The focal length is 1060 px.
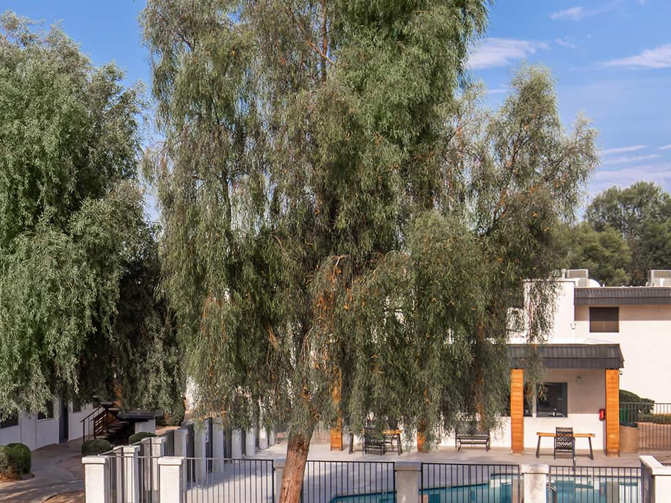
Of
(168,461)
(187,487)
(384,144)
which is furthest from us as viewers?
(187,487)

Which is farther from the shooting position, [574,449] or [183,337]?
[574,449]

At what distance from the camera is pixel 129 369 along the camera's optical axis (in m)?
26.5

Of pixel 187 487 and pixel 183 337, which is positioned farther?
pixel 187 487

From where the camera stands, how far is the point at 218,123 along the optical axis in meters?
19.7

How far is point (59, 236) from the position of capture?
940 inches

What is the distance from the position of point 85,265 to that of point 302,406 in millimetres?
7176

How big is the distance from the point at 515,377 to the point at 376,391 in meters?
19.7

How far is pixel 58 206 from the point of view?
81.4ft

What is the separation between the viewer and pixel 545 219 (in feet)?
65.9

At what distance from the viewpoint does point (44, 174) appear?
24.4 meters

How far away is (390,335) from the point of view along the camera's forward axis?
64.0ft

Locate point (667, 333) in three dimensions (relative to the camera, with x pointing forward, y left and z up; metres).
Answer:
(48.95, -14.03, -3.68)

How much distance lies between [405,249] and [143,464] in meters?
10.8

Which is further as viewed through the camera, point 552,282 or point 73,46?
point 73,46

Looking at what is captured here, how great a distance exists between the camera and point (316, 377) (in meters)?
19.6

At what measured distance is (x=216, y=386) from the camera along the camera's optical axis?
19865 millimetres

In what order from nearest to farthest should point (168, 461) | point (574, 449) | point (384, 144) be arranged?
point (384, 144) < point (168, 461) < point (574, 449)

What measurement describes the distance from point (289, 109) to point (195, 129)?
179 centimetres

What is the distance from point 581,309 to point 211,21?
31159 millimetres

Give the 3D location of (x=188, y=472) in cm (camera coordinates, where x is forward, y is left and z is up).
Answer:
(3038, 424, -642)

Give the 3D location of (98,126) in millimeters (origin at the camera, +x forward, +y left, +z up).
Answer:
(25977, 5825, 3102)

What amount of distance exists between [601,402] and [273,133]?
78.8ft
